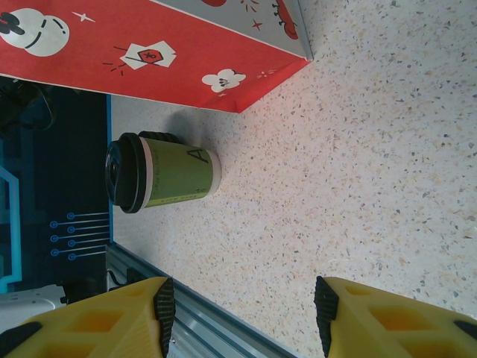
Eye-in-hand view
Query: Is the measured width of the dark green white-rimmed cup above 6 cm? Return a boolean.
Result: true
Query: As the camera sees it, how much left or right, up or down, and forward or back does the black lid at <124, 169> need to travel to get to the dark green white-rimmed cup at <150, 171>?
Result: right by 2.3 cm, then down by 0.2 cm, then forward by 0.7 cm
